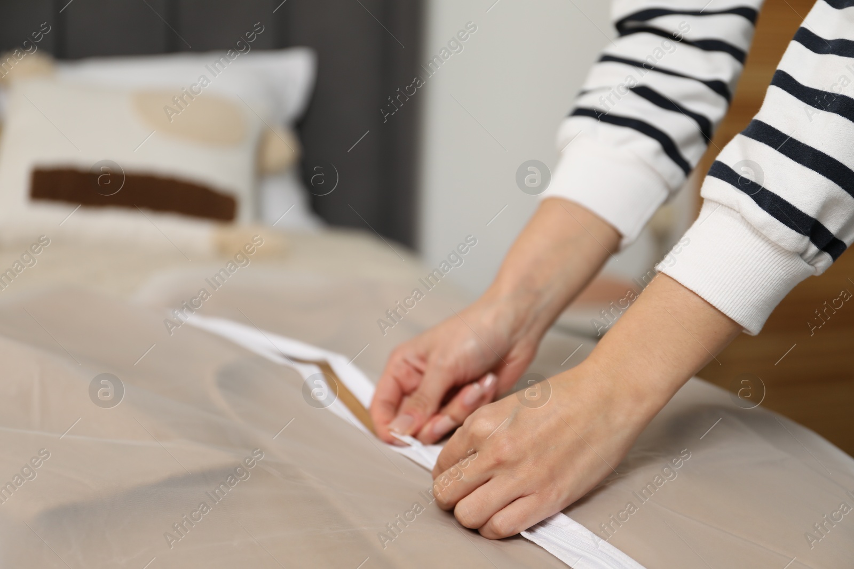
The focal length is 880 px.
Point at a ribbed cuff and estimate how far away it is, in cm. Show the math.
Pixel: (734, 266)
Endpoints: (683, 239), (788, 294)
Apparent size = √((788 − 683)² + (294 − 239)²) = 119 px
Actual size ≈ 8.0 cm
Distance = focal length × actual size ÷ apparent size = 880 × 8.0 ÷ 119 = 59.2 cm
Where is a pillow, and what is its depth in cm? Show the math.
Pixel: (254, 91)
Endpoints: (59, 63), (320, 222)
Apparent size = √((320 − 59)² + (222 − 63)²) = 306 px
Actual size ≈ 60.1 cm
Distance = focal length × actual size ÷ apparent size = 880 × 60.1 ÷ 306 = 172.8 cm
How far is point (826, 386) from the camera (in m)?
1.820
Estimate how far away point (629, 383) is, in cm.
60.7
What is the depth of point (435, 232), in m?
2.147
